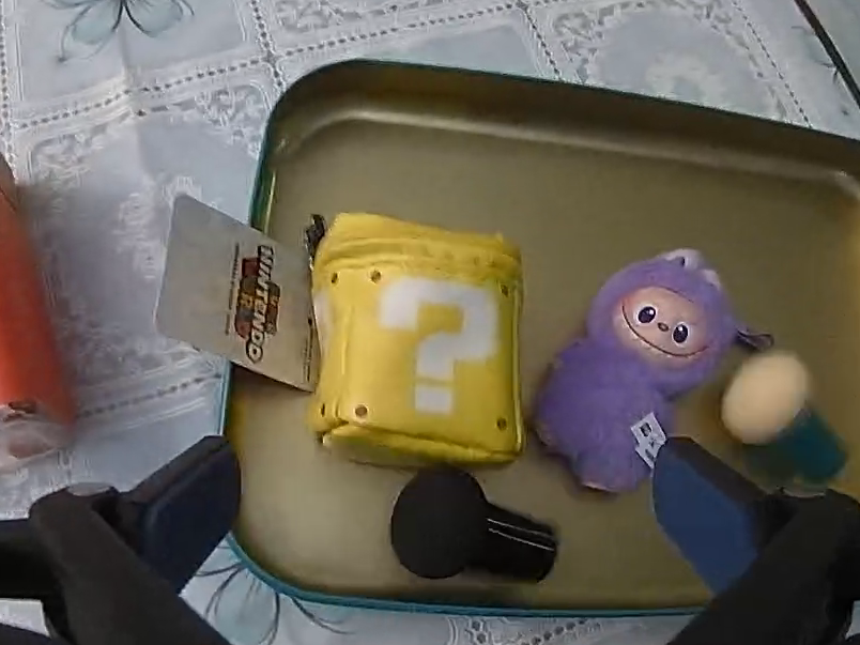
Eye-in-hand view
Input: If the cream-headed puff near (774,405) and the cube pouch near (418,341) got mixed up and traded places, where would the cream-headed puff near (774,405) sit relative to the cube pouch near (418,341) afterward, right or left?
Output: Left.
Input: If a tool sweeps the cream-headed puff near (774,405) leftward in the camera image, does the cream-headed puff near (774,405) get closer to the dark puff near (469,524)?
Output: Yes.
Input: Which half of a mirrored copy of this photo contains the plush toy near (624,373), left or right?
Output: Left.
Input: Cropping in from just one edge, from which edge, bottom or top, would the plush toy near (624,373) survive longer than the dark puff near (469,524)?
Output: Bottom.
